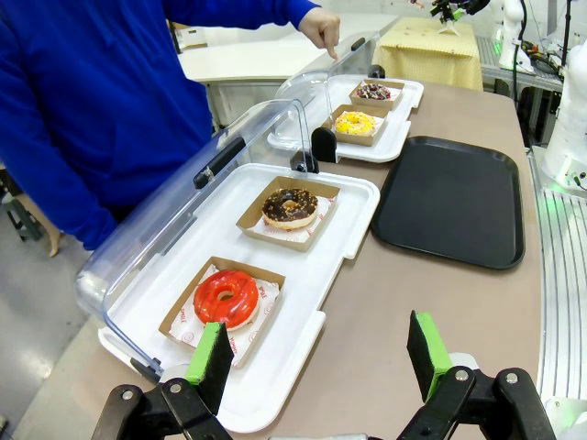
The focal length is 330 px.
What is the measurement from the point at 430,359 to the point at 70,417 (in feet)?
5.947

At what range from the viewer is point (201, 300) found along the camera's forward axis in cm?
43.5

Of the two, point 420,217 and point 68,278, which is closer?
point 420,217

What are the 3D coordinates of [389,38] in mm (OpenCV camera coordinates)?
(499, -966, 1492)

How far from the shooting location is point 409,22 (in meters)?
1.795

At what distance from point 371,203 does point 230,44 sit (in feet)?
5.565

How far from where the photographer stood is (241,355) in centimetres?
39.9

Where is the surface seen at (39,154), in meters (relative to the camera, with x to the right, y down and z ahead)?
(-0.387, -0.108, 0.396)

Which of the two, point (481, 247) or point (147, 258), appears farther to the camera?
point (481, 247)

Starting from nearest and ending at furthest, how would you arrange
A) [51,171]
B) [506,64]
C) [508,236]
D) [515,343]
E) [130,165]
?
[515,343]
[51,171]
[508,236]
[130,165]
[506,64]

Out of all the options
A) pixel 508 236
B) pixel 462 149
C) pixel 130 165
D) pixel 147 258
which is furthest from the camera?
pixel 462 149

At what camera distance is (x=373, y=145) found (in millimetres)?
713

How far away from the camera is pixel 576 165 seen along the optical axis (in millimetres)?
659

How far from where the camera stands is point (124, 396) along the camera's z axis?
0.086 metres

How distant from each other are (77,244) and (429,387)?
266.9cm

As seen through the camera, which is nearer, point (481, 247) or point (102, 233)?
point (481, 247)

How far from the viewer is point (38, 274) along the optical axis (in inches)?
78.67

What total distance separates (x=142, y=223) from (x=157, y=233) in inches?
1.05

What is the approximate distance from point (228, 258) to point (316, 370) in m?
0.234

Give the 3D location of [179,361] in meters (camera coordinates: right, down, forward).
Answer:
(-0.154, 0.185, 0.407)

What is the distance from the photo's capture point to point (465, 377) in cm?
8.4

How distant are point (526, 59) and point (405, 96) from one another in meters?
0.840

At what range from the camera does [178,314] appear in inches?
17.66
